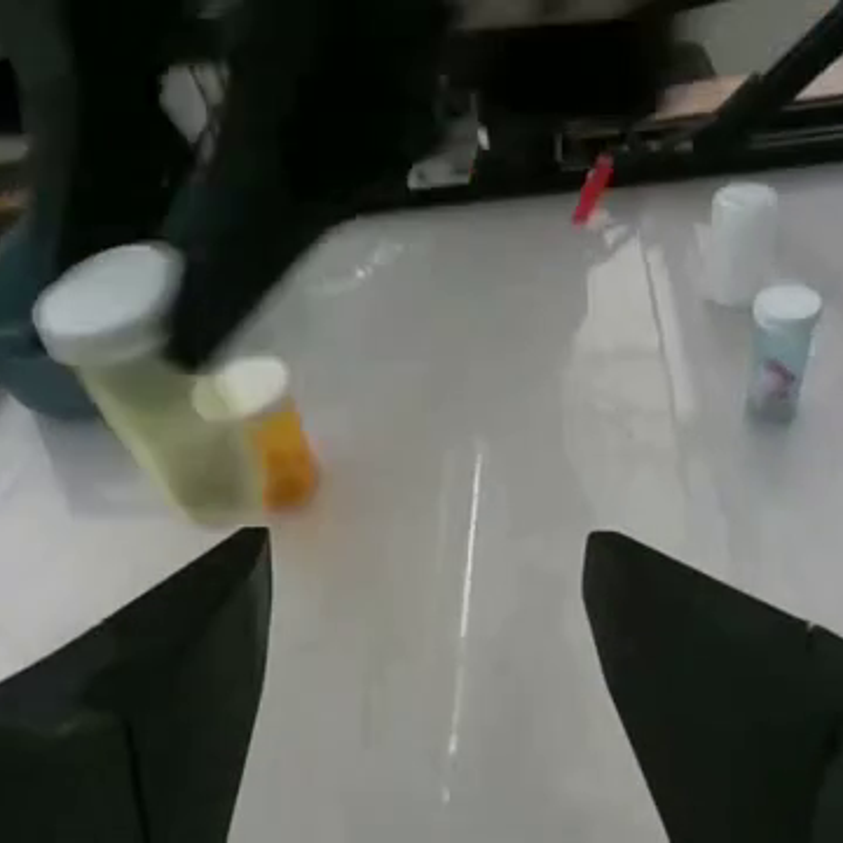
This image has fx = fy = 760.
**As seen by the hand camera, should the hand move up or down to line up on the bottle located at [144, 385]? Reply in plain English.**
I'd say up.

**Relative to the gripper, is the bottle located at [144, 385] on the left?**
Yes.

**the depth at the bottle located at [144, 385]? Reply in plain English.**
Estimated at 14.3 cm.

